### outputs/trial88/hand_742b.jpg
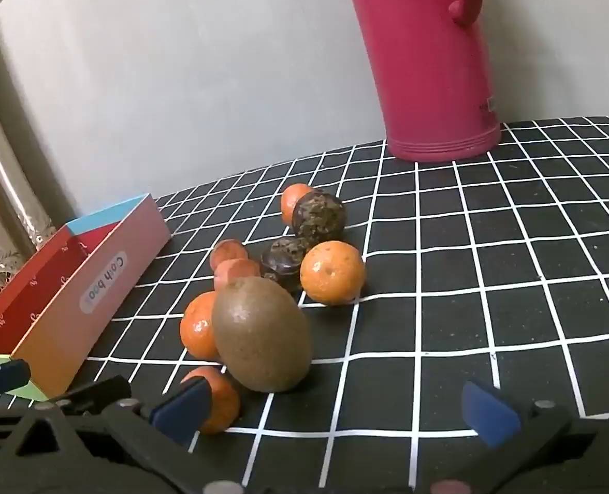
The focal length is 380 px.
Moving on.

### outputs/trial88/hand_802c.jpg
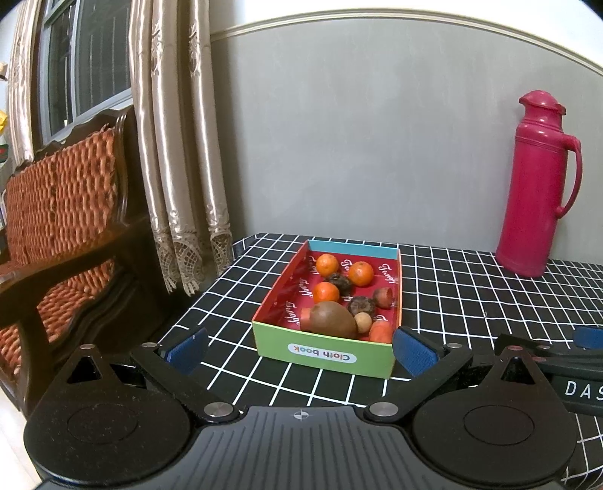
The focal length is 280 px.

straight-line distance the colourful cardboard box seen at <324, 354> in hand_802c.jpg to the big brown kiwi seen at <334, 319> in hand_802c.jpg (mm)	45
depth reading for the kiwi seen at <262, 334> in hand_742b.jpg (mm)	170
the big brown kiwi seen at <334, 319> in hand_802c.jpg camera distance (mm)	327
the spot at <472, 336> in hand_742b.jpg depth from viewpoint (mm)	170
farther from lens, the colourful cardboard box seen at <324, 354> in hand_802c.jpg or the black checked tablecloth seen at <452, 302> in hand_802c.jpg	black checked tablecloth
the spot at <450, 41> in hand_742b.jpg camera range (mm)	277
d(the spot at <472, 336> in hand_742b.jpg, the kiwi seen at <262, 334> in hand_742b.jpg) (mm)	101
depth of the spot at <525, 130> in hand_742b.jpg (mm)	341
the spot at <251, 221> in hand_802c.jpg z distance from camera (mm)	768
